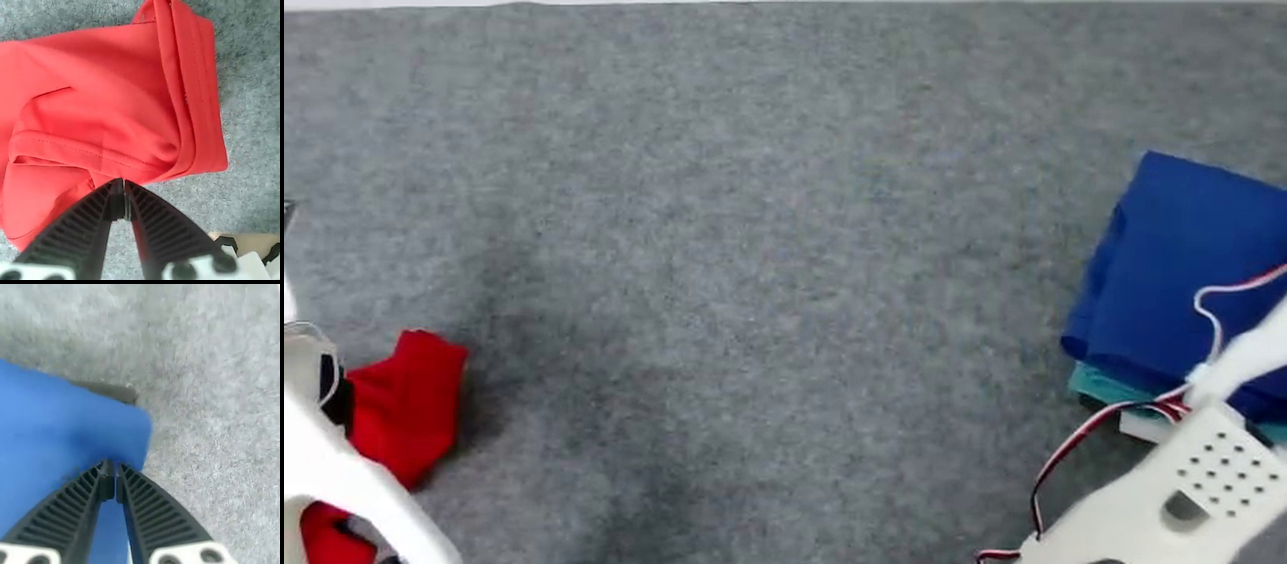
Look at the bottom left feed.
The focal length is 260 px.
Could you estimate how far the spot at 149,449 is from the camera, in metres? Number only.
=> 0.229
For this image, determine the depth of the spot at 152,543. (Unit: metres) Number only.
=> 0.083
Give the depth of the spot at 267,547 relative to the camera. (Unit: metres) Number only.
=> 0.262
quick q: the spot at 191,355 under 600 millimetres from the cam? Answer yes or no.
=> yes
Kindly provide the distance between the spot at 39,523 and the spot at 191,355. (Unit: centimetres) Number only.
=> 20.3
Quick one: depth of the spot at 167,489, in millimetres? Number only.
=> 233
